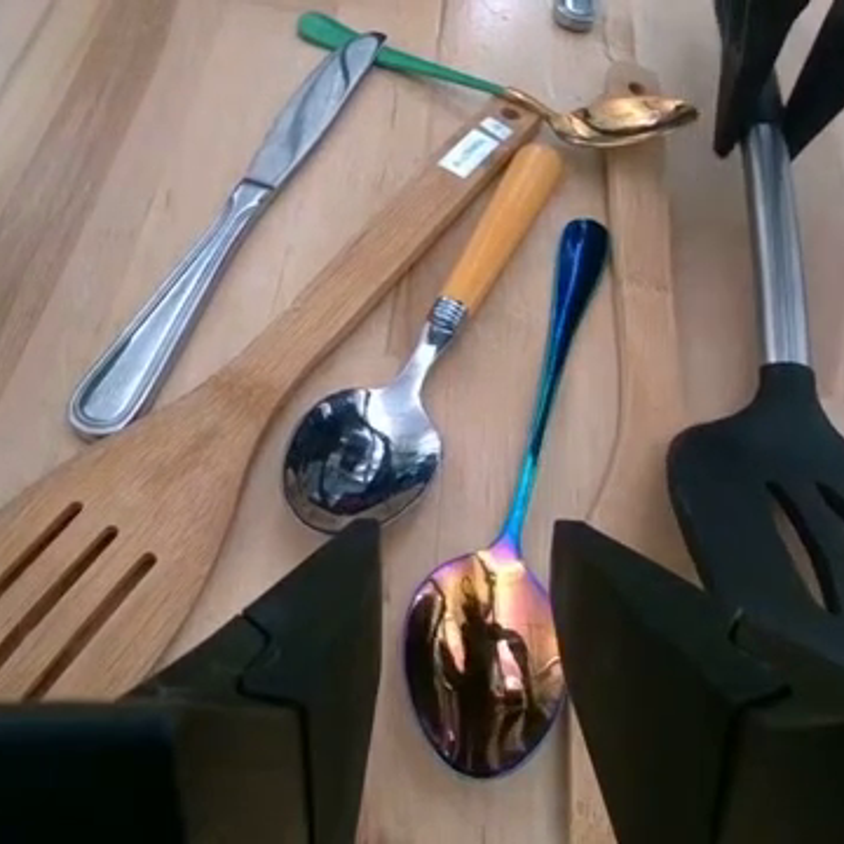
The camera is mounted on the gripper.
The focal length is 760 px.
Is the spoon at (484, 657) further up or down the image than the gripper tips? down
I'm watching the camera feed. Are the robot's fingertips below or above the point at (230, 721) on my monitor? above
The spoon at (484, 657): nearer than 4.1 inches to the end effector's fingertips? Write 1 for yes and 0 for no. 1
